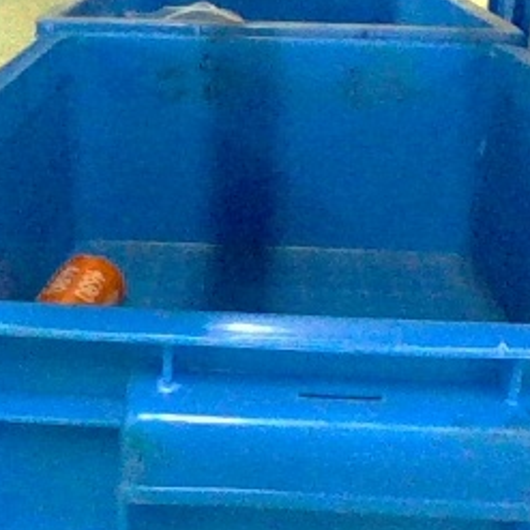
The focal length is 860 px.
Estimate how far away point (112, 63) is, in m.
0.59
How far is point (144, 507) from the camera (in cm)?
22.1
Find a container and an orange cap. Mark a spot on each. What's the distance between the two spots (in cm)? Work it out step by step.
Container: at (344, 449), depth ≈ 20.1 cm
Orange cap: at (78, 280), depth ≈ 49.4 cm
Gap in the image plane ≈ 10.8 cm
Depth gap = 49.4 − 20.1 = 29.3 cm
Distance = √(gap in the image plane² + depth gap²) = √(10.8² + 29.3²) = 31.2 cm
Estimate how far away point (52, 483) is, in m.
0.22
